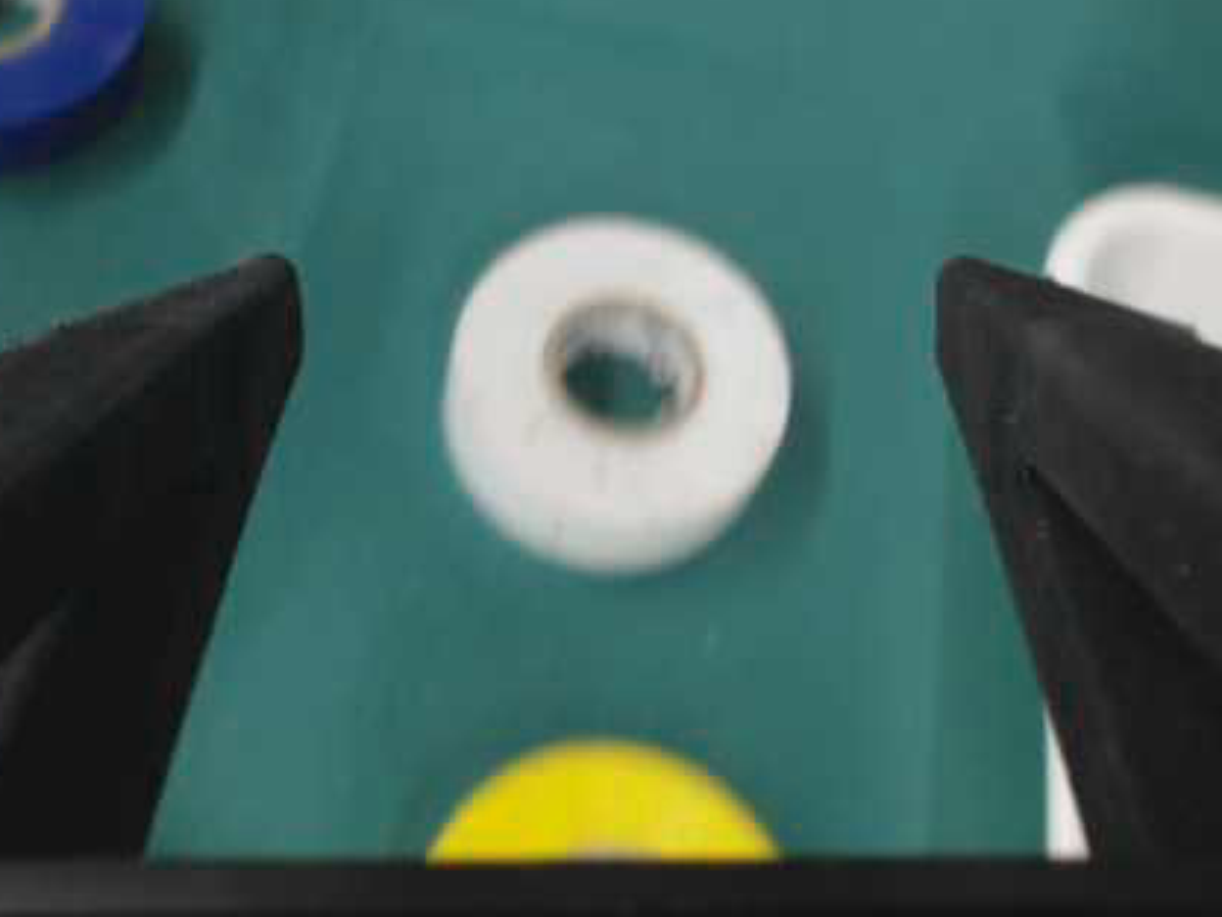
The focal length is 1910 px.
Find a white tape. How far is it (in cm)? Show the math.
Position in the image: (606, 498)
Edge pixels: (454, 343), (775, 450)
Apparent size = √((775 − 454)² + (450 − 343)²) = 338 px
Real size ≈ 7.2 cm
Depth = focal length × real size / apparent size = 1910 × 7.2 / 338 = 40.7 cm
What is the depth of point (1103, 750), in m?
0.120
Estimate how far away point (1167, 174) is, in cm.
49.4
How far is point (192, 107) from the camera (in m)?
0.447
